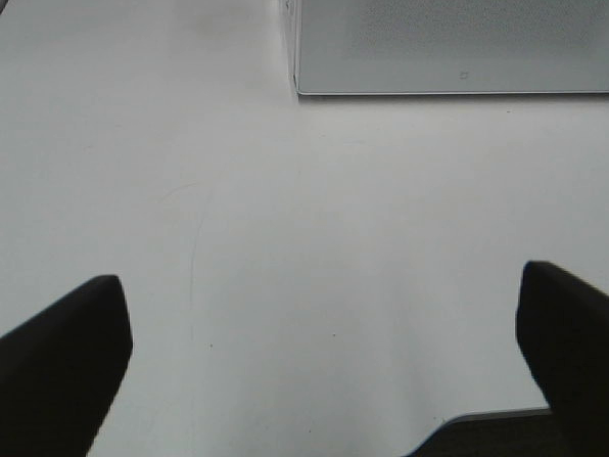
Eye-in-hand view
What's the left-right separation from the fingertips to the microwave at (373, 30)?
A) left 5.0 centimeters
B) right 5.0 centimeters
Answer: B)
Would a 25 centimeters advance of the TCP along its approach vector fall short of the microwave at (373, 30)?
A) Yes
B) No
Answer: A)
